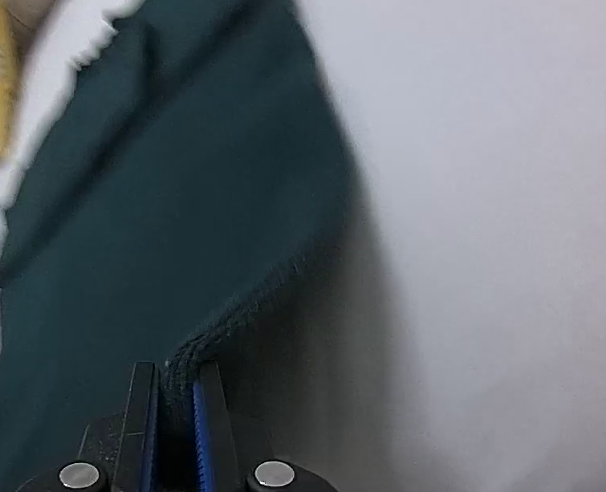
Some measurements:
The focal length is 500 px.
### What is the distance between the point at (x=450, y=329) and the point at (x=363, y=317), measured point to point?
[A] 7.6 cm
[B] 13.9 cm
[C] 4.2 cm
[C]

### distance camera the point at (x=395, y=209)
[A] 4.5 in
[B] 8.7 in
[B]

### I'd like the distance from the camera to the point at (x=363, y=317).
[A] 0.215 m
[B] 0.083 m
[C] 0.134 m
[A]

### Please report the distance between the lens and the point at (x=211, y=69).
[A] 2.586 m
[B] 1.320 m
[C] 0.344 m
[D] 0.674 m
[C]

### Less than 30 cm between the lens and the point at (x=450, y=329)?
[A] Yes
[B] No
[A]

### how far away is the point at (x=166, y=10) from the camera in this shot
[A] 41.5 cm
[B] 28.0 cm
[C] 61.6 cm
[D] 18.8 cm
[A]

